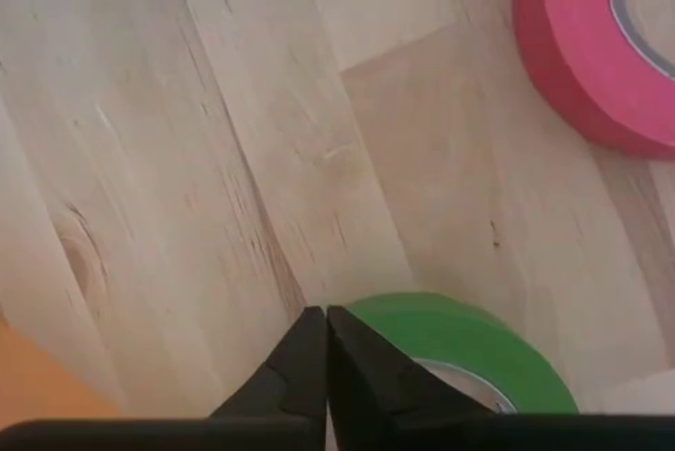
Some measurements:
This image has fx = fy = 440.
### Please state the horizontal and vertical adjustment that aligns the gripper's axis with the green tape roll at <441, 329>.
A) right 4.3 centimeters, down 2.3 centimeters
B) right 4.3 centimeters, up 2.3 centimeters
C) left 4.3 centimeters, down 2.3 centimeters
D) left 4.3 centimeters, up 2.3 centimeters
A)

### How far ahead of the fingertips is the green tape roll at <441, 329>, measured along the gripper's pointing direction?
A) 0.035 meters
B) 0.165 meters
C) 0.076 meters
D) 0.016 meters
A)

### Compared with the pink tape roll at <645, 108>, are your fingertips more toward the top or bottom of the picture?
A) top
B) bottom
B)

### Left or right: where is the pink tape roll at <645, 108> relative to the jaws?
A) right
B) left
A)

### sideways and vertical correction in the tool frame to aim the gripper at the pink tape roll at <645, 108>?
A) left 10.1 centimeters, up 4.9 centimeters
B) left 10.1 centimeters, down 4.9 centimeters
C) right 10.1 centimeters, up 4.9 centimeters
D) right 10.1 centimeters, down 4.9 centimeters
C)

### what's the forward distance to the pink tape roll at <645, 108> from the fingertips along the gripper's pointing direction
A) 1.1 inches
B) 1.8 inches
B)

